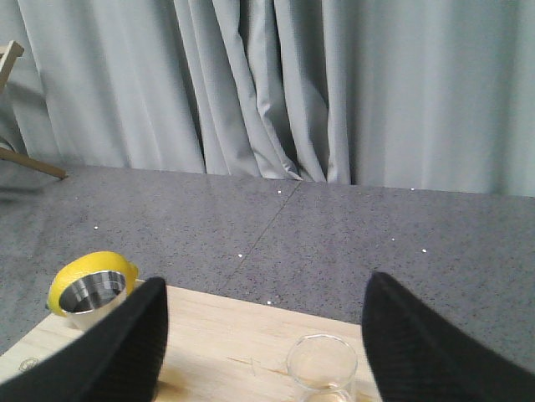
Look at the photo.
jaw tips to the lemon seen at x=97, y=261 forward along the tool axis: 11.0 inches
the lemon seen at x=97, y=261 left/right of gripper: left
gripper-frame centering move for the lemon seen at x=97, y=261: left by 7.0 inches and down by 5.8 inches
